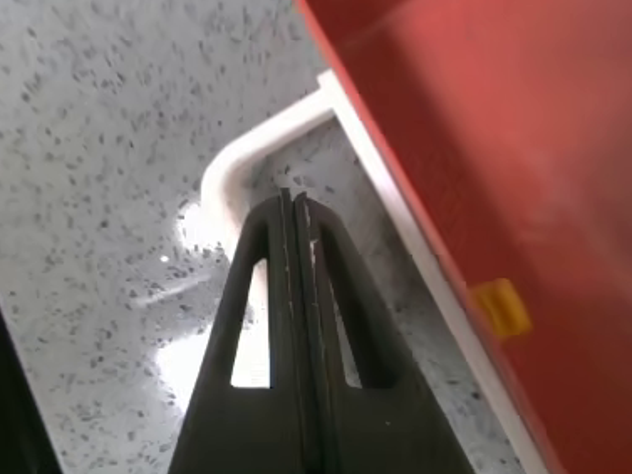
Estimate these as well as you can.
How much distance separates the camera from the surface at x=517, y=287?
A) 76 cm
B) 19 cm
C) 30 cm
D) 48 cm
B) 19 cm
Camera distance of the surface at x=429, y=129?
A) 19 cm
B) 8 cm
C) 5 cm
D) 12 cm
A) 19 cm
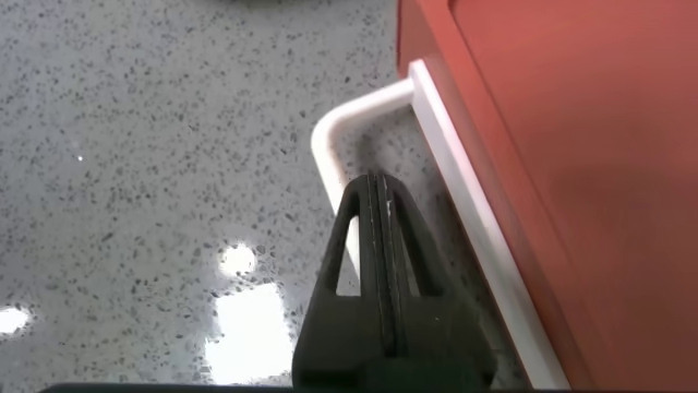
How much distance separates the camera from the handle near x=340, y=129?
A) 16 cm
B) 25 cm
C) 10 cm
A) 16 cm
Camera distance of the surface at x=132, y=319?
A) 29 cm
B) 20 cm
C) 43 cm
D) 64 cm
B) 20 cm
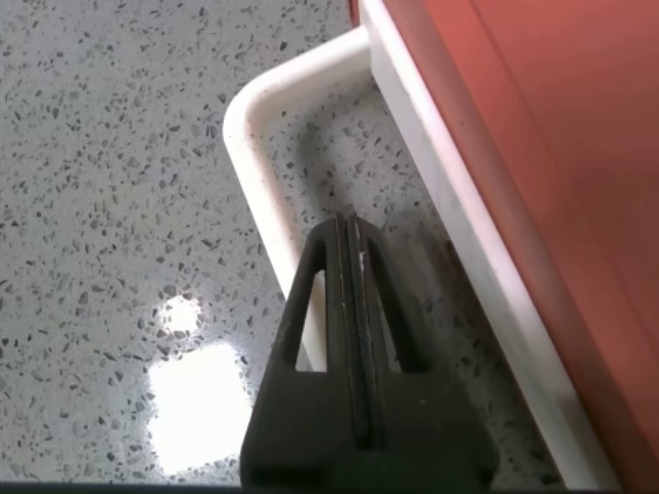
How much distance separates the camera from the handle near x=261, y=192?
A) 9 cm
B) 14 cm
B) 14 cm
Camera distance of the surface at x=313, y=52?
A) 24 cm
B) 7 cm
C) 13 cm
C) 13 cm
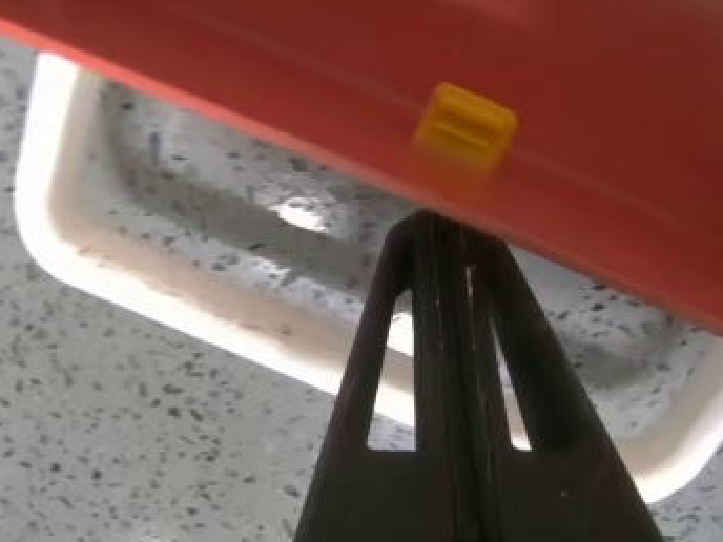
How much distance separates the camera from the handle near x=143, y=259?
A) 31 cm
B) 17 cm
B) 17 cm
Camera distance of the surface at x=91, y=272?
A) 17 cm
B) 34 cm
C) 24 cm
A) 17 cm
